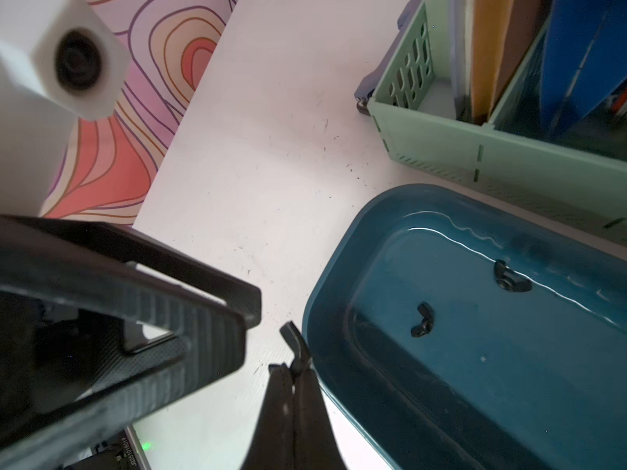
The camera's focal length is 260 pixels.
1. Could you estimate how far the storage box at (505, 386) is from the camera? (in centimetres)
20.4
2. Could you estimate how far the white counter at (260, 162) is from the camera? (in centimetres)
36.8
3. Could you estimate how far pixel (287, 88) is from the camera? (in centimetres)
37.4
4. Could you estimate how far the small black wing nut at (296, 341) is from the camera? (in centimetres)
10.8
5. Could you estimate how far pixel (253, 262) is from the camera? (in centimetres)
33.8
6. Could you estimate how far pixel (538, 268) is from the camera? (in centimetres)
20.2
